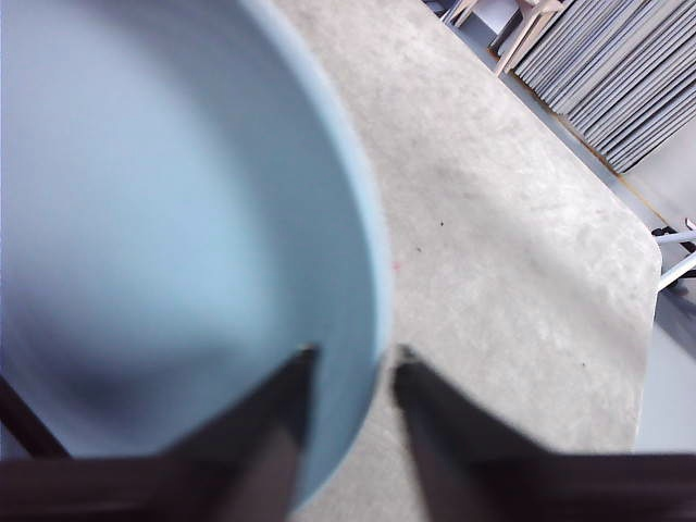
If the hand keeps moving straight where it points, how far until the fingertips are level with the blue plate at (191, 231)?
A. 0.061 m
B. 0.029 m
A

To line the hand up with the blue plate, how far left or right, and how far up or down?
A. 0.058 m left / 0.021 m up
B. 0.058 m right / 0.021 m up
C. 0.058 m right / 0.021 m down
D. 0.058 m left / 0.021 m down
A

